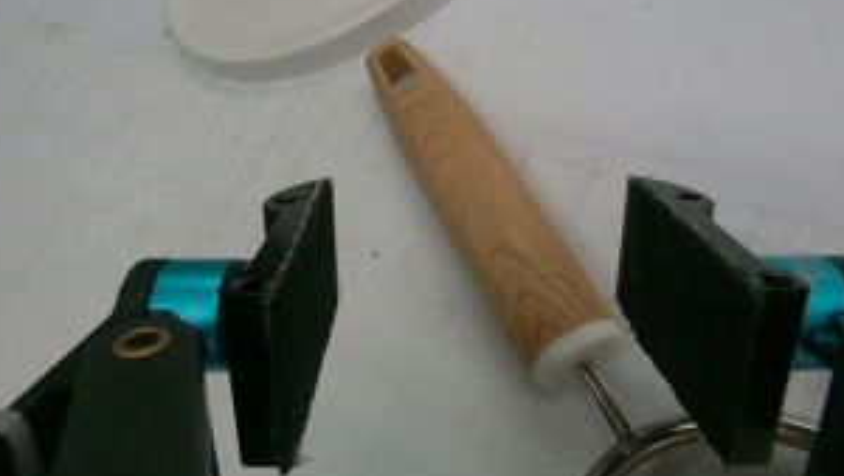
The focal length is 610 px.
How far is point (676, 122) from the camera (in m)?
0.15
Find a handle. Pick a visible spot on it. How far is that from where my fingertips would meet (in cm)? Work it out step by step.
Where the fingertips would meet: pixel (464, 238), depth ≈ 11.2 cm
Handle: pixel (550, 308), depth ≈ 12.7 cm
Forward = object depth - fingertip depth = 12.7 - 11.2 = 1.5 cm
Right of the fingertips ≈ 1.9 cm
Down from the fingertips ≈ 1.5 cm
Total distance = √(forward² + right² + down²) = √(1.5² + 1.9² + 1.5²) = 2.8 cm
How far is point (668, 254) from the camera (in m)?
0.08
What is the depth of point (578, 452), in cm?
12.6
